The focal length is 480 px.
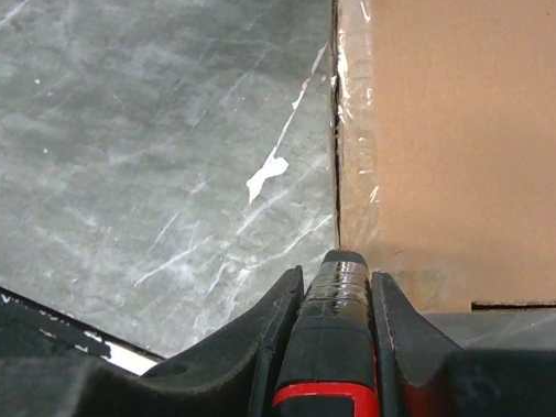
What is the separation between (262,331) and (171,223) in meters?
0.209

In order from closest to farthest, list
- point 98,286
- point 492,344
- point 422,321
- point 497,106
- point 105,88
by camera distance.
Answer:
point 422,321
point 497,106
point 492,344
point 98,286
point 105,88

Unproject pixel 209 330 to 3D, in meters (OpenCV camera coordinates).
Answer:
(-0.038, 0.071, 0.285)

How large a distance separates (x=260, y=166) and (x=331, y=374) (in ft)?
0.737

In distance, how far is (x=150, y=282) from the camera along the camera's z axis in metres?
0.293

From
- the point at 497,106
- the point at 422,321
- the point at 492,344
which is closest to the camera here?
the point at 422,321

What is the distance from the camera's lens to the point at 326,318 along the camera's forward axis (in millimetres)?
103

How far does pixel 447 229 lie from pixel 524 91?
84 mm

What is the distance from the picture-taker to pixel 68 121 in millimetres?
315

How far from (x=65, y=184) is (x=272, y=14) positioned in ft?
0.541

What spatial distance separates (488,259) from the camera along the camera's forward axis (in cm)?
21.7

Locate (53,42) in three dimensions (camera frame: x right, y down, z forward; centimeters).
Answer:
(-13.7, -10.3, 32.5)

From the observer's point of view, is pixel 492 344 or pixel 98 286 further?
pixel 98 286

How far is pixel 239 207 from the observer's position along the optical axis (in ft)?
0.972

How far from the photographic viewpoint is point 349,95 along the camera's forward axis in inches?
9.36

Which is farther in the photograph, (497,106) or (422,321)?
(497,106)

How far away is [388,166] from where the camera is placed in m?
0.229

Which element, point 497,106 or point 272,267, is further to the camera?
point 272,267

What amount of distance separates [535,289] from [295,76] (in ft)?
0.630

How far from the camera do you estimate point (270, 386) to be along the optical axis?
0.088 m

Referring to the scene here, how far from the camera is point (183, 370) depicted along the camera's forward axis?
7.8cm

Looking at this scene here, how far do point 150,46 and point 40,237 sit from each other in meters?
0.133

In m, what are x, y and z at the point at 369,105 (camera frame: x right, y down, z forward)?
(0.046, -0.052, 0.236)
